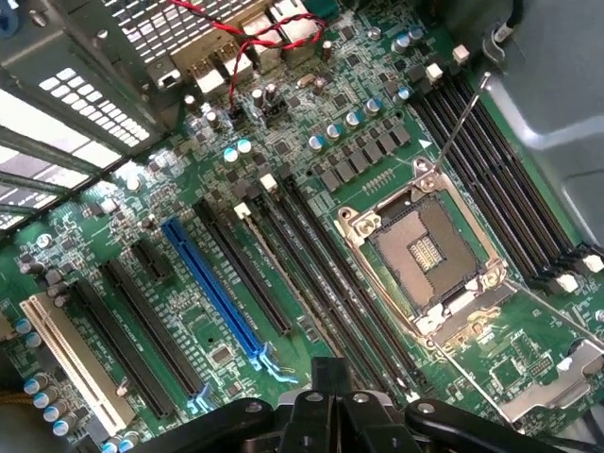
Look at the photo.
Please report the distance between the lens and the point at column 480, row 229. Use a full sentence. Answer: The picture puts the point at column 480, row 229 at a depth of 23.0 cm.
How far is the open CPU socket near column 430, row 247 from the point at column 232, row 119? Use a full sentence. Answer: The estimated distance from the point at column 232, row 119 to the open CPU socket near column 430, row 247 is 13.9 cm.
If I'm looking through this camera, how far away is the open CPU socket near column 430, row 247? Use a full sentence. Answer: The camera sees the open CPU socket near column 430, row 247 at a depth of 22.7 cm.
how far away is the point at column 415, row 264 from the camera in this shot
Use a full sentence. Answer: The depth of the point at column 415, row 264 is 22.4 cm.
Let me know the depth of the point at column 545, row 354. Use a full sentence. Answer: The point at column 545, row 354 is at a depth of 23.3 cm.
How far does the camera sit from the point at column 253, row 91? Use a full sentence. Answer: The point at column 253, row 91 lies at roughly 20.9 cm from the camera.
